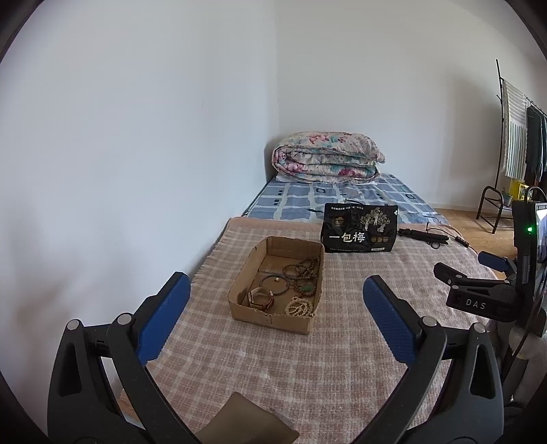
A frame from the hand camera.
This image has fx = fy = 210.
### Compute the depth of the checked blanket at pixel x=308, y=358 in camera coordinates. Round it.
It's 31 centimeters away.

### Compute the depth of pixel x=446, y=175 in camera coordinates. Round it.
It's 154 centimeters away.

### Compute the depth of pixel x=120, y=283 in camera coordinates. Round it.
It's 29 centimeters away.

